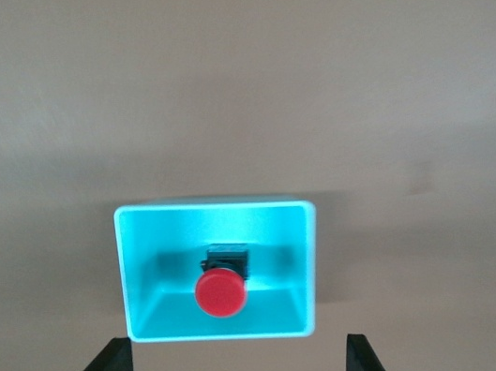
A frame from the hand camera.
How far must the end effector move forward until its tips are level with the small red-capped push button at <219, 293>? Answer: Something like 9.9 cm.
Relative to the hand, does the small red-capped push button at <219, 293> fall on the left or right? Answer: Going by the photo, left.
